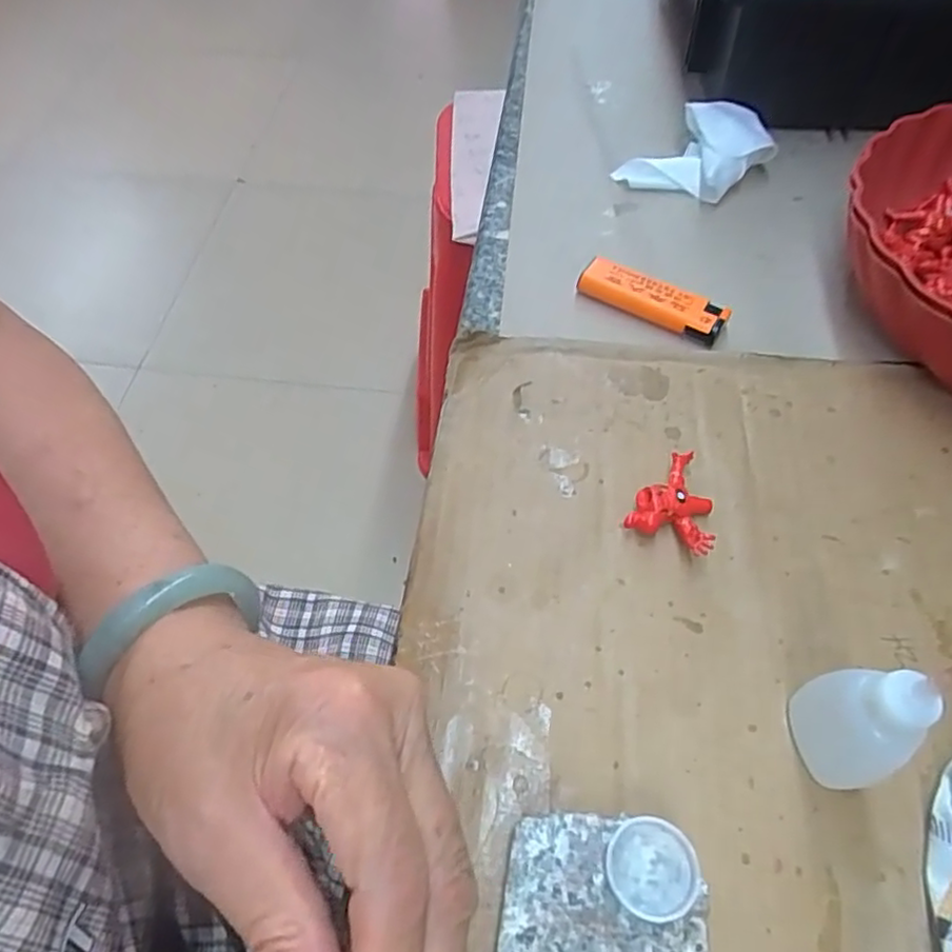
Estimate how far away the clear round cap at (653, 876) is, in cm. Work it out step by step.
Edges: (653, 816), (653, 923)
Real size ≈ 3.2 cm
Size in the image = 923 - 816 = 107 px
Focal length ≈ 680 px
Depth = focal length × real size / size in the image = 680 × 3.2 / 107 = 20.3 cm
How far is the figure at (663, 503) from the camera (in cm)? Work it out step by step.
Edges: (692, 451), (693, 554)
Real size ≈ 4.4 cm
Size in the image = √((693 - 692)² + (554 - 451)²) = 103 px
Depth = focal length × real size / size in the image = 680 × 4.4 / 103 = 29.0 cm
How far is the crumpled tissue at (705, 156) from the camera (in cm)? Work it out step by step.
Edges: (611, 177), (775, 144)
Real size ≈ 10.5 cm
Size in the image = √((775 - 611)² + (177 - 144)²) = 167 px
Depth = focal length × real size / size in the image = 680 × 10.5 / 167 = 42.8 cm
